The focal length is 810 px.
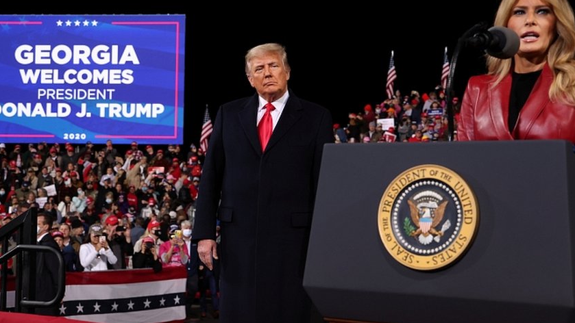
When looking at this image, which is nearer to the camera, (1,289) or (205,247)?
(205,247)

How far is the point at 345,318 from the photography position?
168 cm

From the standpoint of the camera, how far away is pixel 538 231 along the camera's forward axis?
1466mm

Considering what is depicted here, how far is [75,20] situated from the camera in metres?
20.2

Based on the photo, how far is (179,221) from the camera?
13.8m

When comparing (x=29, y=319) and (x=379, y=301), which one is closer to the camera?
(x=379, y=301)

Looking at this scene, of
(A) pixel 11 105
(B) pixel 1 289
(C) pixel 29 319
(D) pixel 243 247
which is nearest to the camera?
(C) pixel 29 319

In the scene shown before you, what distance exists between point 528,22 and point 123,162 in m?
18.1

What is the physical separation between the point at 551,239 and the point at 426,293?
0.25m

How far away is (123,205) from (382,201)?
1527cm

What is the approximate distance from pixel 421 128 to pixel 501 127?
16.0m

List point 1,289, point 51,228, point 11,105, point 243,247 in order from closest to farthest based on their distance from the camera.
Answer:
point 243,247 < point 1,289 < point 51,228 < point 11,105

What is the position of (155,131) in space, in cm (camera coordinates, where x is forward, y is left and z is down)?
(2008, 327, -75)

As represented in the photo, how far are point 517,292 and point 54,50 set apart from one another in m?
20.2

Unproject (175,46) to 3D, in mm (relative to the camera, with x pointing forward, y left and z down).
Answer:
(19877, 2732, -2824)

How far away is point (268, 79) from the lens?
3.23 meters

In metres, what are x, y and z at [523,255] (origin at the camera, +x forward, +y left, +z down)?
(1.48, -0.43, 0.17)

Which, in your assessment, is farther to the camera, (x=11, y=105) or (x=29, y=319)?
(x=11, y=105)

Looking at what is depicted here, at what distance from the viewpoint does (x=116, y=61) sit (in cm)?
2019

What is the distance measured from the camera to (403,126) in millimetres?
18283

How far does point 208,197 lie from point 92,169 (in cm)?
1634

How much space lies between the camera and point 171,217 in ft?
46.9

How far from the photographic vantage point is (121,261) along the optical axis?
1180 centimetres
